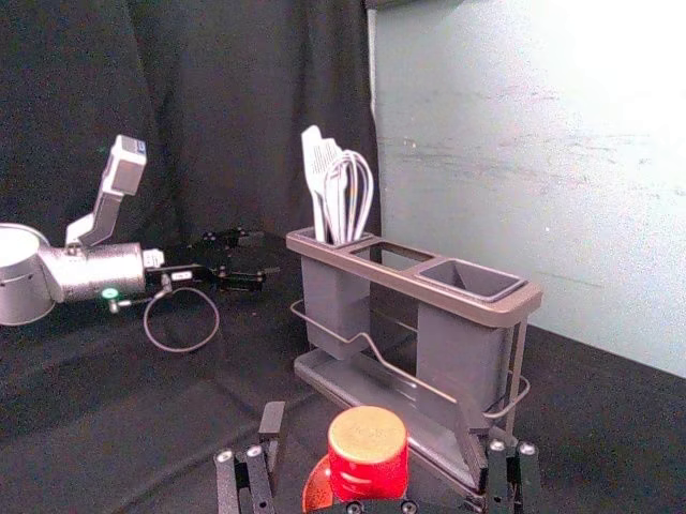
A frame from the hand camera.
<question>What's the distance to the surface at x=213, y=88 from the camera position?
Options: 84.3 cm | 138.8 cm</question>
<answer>84.3 cm</answer>
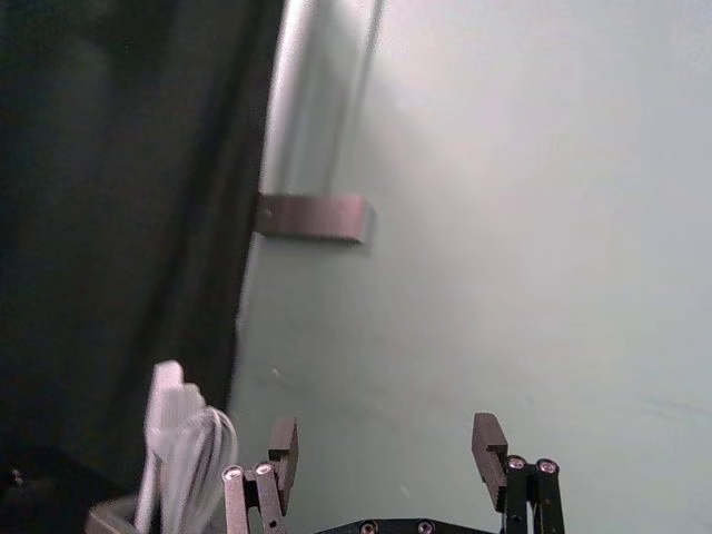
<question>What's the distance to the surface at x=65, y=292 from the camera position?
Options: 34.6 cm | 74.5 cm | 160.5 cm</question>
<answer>74.5 cm</answer>
